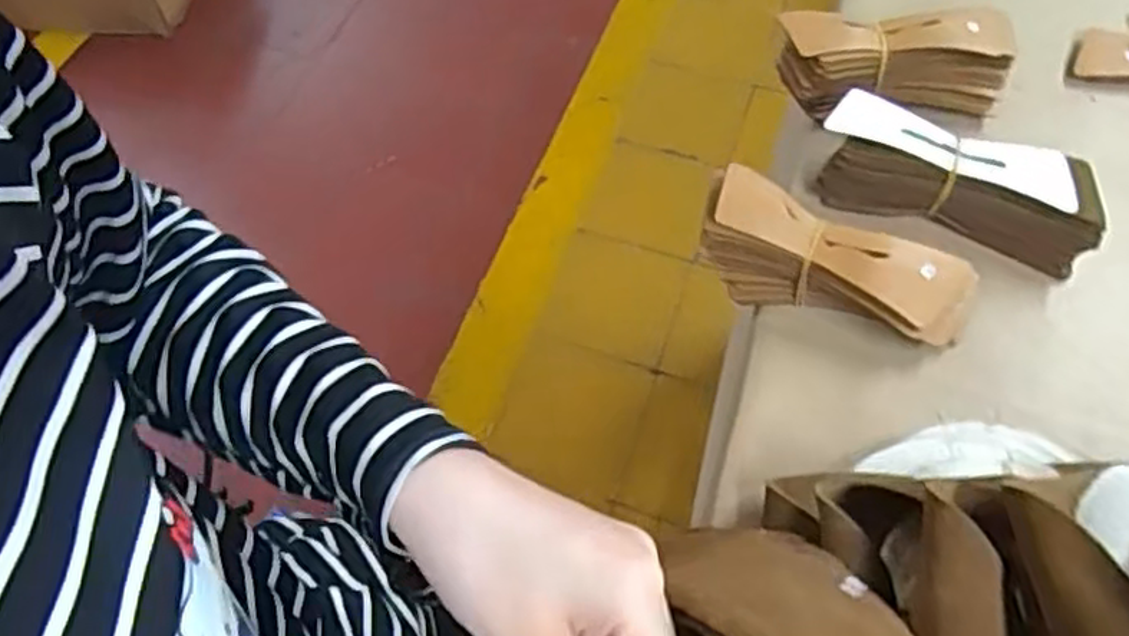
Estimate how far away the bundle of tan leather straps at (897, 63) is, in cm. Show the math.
Endpoints: (777, 66), (1013, 62)
True size ≈ 14.4 cm
Size in the image = √((1013 − 777)² + (66 − 62)²) = 236 px
Focal length ≈ 870 px
Depth = focal length × true size / size in the image = 870 × 14.4 / 236 = 53.1 cm
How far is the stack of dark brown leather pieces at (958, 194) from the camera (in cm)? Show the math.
Endpoints: (824, 130), (1106, 220)
True size ≈ 16.3 cm
Size in the image = √((1106 − 824)² + (220 − 130)²) = 296 px
Depth = focal length × true size / size in the image = 870 × 16.3 / 296 = 47.9 cm
